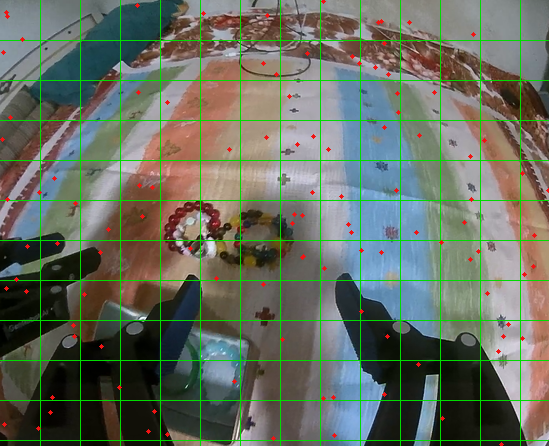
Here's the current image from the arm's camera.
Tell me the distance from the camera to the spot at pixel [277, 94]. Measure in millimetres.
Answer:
433 millimeters
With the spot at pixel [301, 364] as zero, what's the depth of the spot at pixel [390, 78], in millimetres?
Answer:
292 millimeters
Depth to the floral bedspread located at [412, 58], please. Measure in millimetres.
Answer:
551 millimeters
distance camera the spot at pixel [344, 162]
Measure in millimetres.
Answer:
337 millimeters
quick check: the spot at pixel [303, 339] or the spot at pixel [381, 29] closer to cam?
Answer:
The spot at pixel [303, 339]
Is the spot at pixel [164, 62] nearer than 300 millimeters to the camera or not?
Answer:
No
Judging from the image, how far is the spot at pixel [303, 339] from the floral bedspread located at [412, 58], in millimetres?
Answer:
818 millimeters
